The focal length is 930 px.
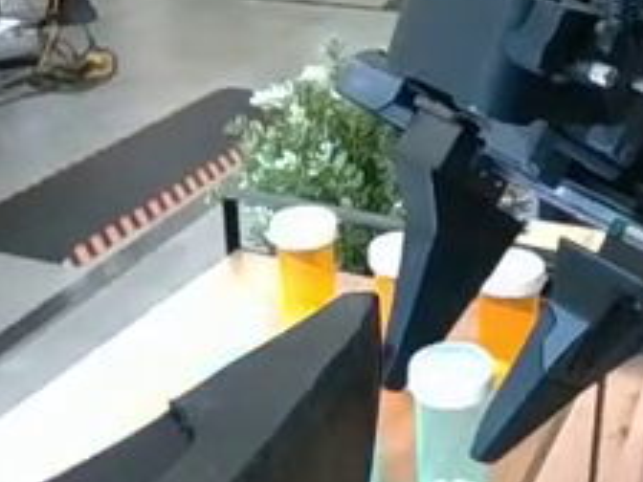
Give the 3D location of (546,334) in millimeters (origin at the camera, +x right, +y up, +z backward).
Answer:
(73, -30, -297)

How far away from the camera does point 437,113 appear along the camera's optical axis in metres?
0.289

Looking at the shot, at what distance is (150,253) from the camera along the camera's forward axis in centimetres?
275.8

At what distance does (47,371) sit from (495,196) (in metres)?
2.094

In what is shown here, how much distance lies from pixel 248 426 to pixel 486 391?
239 mm

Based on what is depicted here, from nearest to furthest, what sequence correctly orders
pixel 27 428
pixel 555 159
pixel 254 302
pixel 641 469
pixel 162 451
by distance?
pixel 162 451, pixel 555 159, pixel 27 428, pixel 254 302, pixel 641 469

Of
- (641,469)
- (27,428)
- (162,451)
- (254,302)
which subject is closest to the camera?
(162,451)

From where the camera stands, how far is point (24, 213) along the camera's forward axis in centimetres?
304.5

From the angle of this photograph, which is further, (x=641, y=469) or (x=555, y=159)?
(x=641, y=469)

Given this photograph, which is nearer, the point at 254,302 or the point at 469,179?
the point at 469,179

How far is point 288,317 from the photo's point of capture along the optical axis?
0.404 meters

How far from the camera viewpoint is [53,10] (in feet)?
15.177

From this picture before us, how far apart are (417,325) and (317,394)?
0.226m

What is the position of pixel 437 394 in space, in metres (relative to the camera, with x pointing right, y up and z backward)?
(0.037, -0.047, -0.290)

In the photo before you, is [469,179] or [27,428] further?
[27,428]

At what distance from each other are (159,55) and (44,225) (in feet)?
5.773

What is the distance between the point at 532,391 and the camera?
0.294 m

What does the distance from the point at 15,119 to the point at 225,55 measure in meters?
1.039

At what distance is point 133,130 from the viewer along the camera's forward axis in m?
3.640

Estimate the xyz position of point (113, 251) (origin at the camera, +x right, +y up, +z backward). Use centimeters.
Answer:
(-56.6, -2.3, -278.9)

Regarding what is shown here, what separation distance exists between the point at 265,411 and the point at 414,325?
0.755ft

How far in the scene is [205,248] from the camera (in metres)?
2.772

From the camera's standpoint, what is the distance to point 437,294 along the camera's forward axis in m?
0.304
